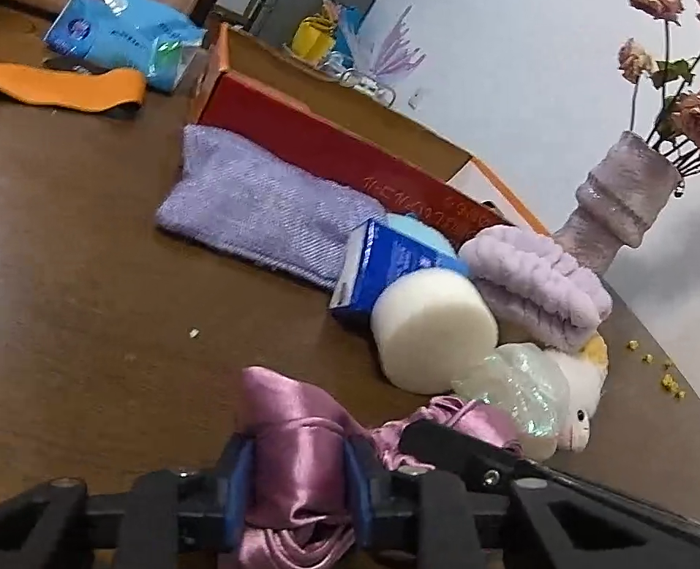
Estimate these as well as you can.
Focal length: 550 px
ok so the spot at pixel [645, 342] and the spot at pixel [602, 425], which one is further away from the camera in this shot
spot at pixel [645, 342]
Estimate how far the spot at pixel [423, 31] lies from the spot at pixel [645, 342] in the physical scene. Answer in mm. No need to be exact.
1848
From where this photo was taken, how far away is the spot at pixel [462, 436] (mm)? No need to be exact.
144
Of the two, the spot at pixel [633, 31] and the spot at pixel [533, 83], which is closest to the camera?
spot at pixel [633, 31]
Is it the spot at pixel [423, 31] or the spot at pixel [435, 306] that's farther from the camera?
spot at pixel [423, 31]
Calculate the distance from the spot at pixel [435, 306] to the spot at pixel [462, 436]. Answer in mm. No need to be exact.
119
